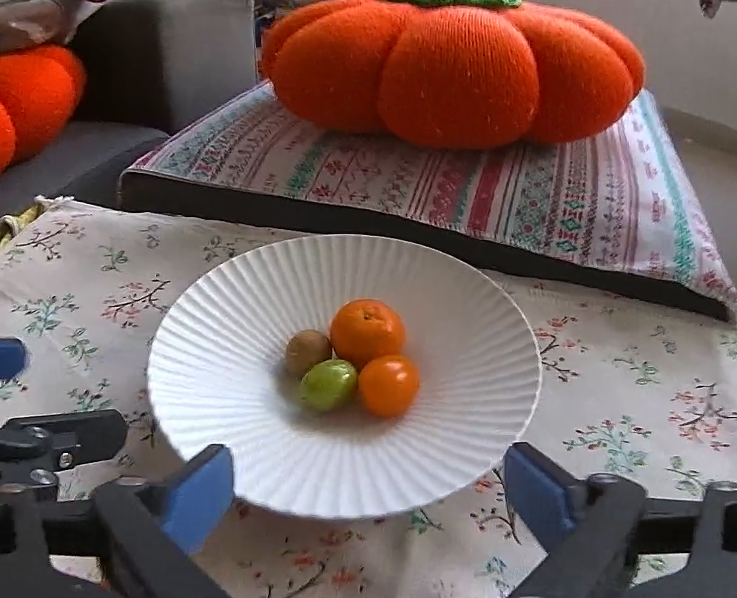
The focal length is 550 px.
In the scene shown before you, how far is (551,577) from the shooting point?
62 millimetres

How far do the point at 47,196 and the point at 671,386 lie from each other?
0.560m

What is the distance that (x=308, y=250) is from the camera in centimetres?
36.8

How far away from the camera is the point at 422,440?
271 millimetres

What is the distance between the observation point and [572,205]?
39.5 cm

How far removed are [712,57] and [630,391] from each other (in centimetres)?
177.2

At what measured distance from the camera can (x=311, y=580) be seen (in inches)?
8.89

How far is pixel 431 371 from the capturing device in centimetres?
31.7

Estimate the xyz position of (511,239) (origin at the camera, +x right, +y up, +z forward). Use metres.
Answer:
(0.105, 0.045, 0.395)

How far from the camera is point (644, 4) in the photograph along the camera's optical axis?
58.48 inches

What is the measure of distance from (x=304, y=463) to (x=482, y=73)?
0.941 ft

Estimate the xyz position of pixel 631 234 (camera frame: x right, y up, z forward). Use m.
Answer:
(0.198, 0.050, 0.380)

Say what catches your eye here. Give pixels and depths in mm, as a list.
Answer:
- green fruit (327,384): 290 mm
- small orange tomato (388,386): 289 mm
- brown fruit (308,352): 312 mm
- white ribbed plate (226,333): 320 mm
- mandarin (368,330): 307 mm

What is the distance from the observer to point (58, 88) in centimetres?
48.5

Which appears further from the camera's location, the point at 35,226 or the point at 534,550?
the point at 35,226

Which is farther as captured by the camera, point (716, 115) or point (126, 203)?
point (716, 115)

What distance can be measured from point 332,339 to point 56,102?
41.9 centimetres

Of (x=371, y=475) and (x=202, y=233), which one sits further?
(x=202, y=233)
